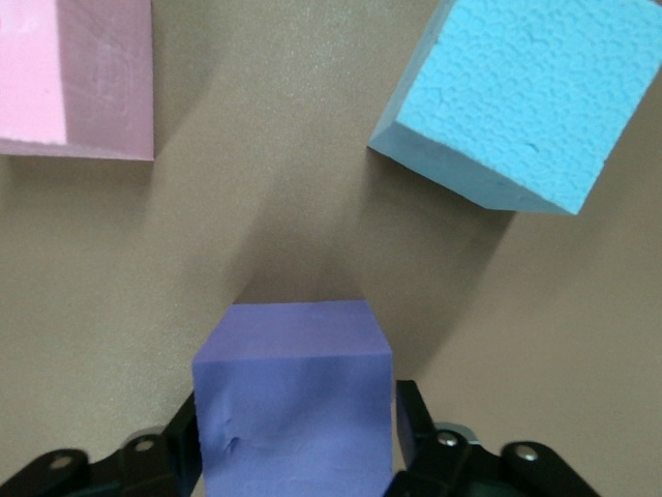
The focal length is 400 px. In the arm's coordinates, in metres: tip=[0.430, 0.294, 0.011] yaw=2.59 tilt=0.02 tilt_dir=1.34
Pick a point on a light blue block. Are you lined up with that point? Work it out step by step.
Light blue block: at (518, 93)
Going straight down, the gripper lands at: (306, 396)
Offset right in the picture ≈ 0.061 m
Offset up in the picture ≈ 0.108 m
Picture right, in the arm's axes = (cos(yaw), sin(yaw)) = (cos(2.59), sin(2.59)) = (-0.852, 0.524)
Picture up, in the arm's axes = (-sin(yaw), cos(yaw)) = (-0.524, -0.852)
Move = offset right × picture right + offset up × picture up = 0.061 × (-0.852, 0.524) + 0.108 × (-0.524, -0.852) = (-0.109, -0.060) m
Target = tip + move = (0.430, 0.294) + (-0.109, -0.060) = (0.321, 0.234) m
Length of the move = √((-0.109)² + (-0.060)²) = 0.124 m
Lined up (within 0.02 m)? 0.124 ≥ 0.02, so no
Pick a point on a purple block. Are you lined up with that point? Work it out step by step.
Purple block: at (293, 378)
Going straight down, the gripper lands at: (306, 396)
Offset right in the picture ≈ -0.001 m
Offset up in the picture ≈ 0.029 m
Picture right, in the arm's axes = (cos(yaw), sin(yaw)) = (cos(2.59), sin(2.59)) = (-0.852, 0.524)
Picture up, in the arm's axes = (-sin(yaw), cos(yaw)) = (-0.524, -0.852)
Move = offset right × picture right + offset up × picture up = -0.001 × (-0.852, 0.524) + 0.029 × (-0.524, -0.852) = (-0.014, -0.025) m
Target = tip + move = (0.430, 0.294) + (-0.014, -0.025) = (0.416, 0.269) m
Length of the move = √((-0.014)² + (-0.025)²) = 0.029 m
Lined up (within 0.02 m)? 0.029 ≥ 0.02, so no
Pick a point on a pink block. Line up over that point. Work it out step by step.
Pink block: at (77, 98)
Going straight down, the gripper lands at: (306, 396)
Offset right in the picture ≈ -0.060 m
Offset up in the picture ≈ 0.110 m
Picture right, in the arm's axes = (cos(yaw), sin(yaw)) = (cos(2.59), sin(2.59)) = (-0.852, 0.524)
Picture up, in the arm's axes = (-sin(yaw), cos(yaw)) = (-0.524, -0.852)
Move = offset right × picture right + offset up × picture up = -0.060 × (-0.852, 0.524) + 0.110 × (-0.524, -0.852) = (-0.007, -0.125) m
Target = tip + move = (0.430, 0.294) + (-0.007, -0.125) = (0.423, 0.169) m
Length of the move = √((-0.007)² + (-0.125)²) = 0.125 m
Lined up to begin with (within 0.02 m)? 0.125 ≥ 0.02, so no
